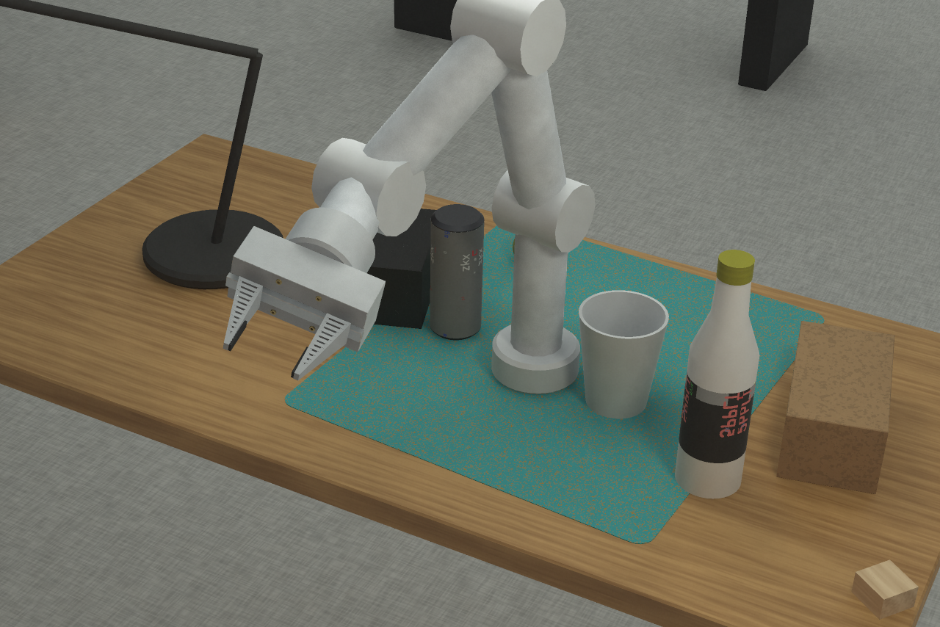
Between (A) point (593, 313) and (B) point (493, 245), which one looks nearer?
(A) point (593, 313)

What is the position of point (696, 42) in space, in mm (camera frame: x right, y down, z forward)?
(658, -788, 4559)

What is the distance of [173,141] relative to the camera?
3.946 meters

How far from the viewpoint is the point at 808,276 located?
3.455 metres

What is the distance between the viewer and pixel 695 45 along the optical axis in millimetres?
4536

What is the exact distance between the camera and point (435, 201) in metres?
1.860

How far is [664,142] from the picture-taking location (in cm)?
400.3

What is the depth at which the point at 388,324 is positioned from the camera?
5.340ft

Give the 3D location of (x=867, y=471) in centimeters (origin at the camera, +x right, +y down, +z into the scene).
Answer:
(35.5, 14.1, 140.2)

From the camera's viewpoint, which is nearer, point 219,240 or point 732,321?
point 732,321

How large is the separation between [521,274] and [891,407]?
38.6 cm

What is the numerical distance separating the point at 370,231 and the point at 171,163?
0.707m

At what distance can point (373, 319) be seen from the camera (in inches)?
49.55

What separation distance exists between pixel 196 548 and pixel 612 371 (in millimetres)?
1377

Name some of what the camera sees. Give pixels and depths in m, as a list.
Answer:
- block (884, 589): 1.276 m
- box (838, 407): 1.404 m

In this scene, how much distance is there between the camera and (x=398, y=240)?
1.638 meters

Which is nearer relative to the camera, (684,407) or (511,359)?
(684,407)

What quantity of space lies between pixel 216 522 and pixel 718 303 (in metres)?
1.584
